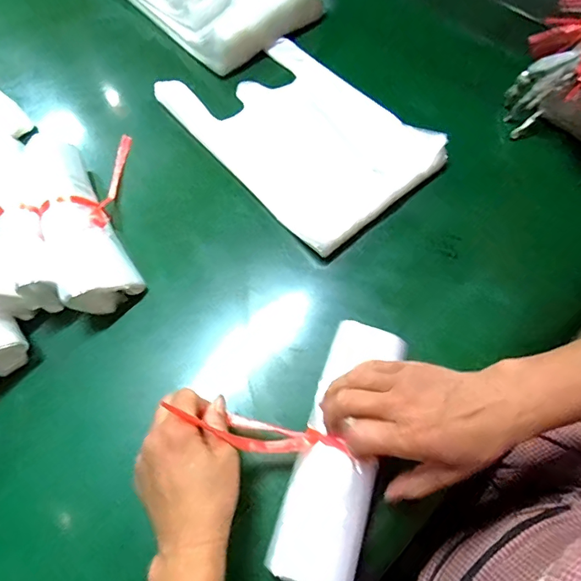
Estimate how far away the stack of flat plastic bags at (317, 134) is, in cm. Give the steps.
Edges: (155, 82), (329, 256)
Physical size ≈ 29.7 cm
Size in the image = √((329 - 155)² + (256 - 82)²) = 246 px
Focal length ≈ 430 px
Depth = focal length × physical size / size in the image = 430 × 29.7 / 246 = 51.9 cm
